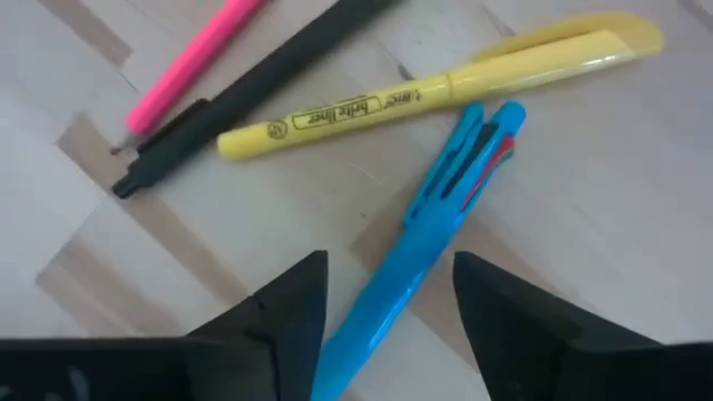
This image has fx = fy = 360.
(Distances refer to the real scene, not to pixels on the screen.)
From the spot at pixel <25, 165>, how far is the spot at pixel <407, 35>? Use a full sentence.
As the crow flies, the spot at pixel <25, 165> to the spot at pixel <407, 35> is 5.6 inches.
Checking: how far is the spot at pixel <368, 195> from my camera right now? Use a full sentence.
From the viewpoint of this photo, the spot at pixel <368, 195> is 4.8 inches away.
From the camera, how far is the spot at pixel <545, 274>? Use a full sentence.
From the lens, the spot at pixel <545, 274> is about 4.7 inches away.
